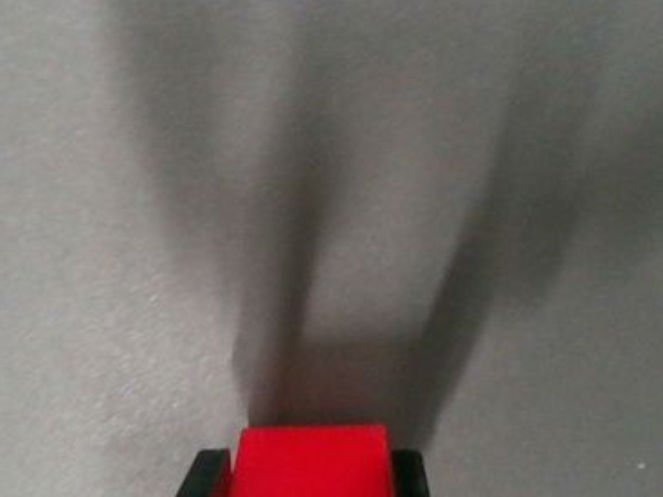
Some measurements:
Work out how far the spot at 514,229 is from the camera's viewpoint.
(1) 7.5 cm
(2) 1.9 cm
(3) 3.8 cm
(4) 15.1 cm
(4)
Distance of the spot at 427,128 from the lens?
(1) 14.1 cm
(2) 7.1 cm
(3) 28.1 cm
(1)
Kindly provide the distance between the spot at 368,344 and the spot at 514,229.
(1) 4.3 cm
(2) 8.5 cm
(1)
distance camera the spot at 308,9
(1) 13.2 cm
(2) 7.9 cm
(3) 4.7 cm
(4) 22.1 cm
(1)
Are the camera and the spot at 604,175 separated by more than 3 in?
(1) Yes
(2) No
(1)
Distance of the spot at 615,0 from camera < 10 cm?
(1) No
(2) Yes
(1)
